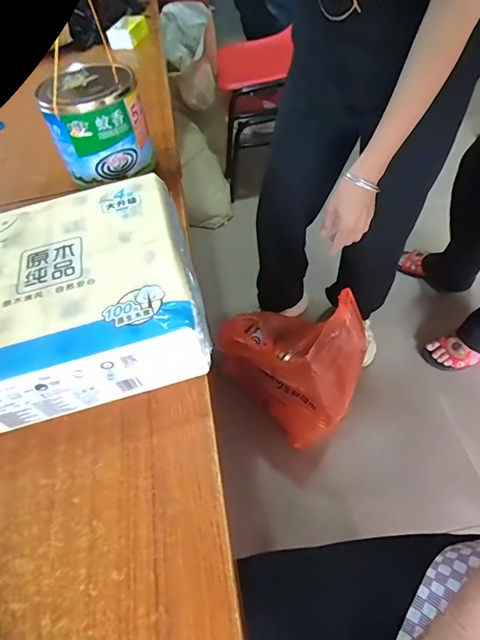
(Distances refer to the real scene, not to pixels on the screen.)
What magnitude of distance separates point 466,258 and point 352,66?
694mm

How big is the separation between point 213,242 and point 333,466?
0.853 metres

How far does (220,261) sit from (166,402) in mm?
1030

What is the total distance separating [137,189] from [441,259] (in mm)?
913

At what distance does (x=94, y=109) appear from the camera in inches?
22.12

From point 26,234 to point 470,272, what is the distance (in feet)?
3.504

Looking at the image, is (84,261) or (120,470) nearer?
(120,470)

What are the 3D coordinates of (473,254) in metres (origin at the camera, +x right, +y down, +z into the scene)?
(0.601, -0.169, 1.041)

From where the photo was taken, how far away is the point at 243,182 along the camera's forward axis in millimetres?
1541

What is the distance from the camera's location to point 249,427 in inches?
40.12

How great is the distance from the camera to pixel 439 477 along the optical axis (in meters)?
0.882

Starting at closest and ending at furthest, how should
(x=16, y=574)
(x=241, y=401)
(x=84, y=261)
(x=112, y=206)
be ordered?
(x=16, y=574) < (x=84, y=261) < (x=112, y=206) < (x=241, y=401)

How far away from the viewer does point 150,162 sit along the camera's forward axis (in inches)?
25.94

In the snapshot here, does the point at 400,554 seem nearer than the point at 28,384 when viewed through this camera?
No

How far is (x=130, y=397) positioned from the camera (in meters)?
0.437

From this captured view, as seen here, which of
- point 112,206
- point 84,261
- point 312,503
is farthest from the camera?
point 312,503

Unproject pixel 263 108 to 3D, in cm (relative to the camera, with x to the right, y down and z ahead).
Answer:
(7.8, -70.7, 134.5)

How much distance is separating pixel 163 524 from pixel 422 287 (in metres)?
1.072

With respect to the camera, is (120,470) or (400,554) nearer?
(120,470)

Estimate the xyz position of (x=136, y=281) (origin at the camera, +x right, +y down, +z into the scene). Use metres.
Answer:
(-0.107, -0.040, 0.417)

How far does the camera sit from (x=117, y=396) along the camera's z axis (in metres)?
0.426

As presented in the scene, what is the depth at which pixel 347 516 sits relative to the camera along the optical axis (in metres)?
0.843

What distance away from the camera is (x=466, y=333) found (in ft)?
3.335
